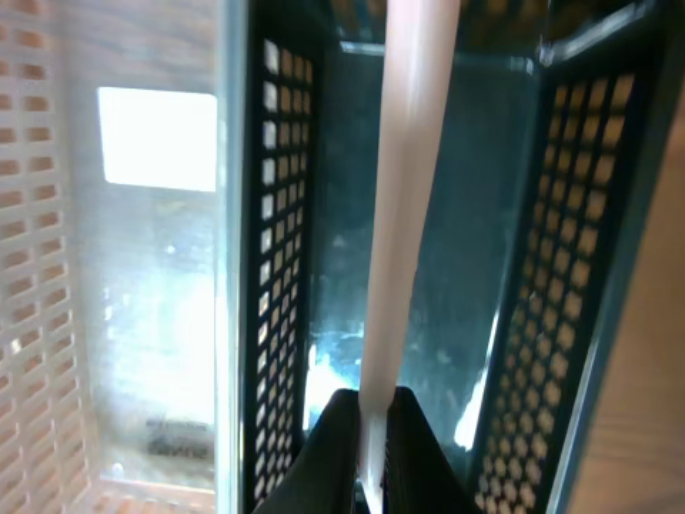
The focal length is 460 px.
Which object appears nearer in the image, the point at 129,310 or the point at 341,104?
the point at 341,104

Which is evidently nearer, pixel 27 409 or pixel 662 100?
pixel 662 100

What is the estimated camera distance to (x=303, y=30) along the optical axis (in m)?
0.174

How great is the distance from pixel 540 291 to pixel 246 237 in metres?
0.128

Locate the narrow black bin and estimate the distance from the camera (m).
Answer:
(590, 214), 0.163 m

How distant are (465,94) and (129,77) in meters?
0.161

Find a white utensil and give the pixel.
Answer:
(410,143)

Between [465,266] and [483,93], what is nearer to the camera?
[483,93]

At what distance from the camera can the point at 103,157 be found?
0.240 meters

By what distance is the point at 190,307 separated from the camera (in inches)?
10.13

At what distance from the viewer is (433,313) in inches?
9.54

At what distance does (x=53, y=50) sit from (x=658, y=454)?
38.6 centimetres

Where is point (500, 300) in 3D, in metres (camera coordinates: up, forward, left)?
(-0.023, 0.236, -0.082)

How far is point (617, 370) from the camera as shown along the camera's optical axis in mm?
243

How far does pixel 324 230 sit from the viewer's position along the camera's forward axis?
9.17 inches

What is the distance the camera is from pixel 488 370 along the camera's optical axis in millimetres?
246

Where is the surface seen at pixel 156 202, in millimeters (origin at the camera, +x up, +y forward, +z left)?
(28, 243, 95)

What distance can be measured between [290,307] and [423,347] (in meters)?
0.081

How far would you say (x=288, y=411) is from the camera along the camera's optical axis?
229 millimetres
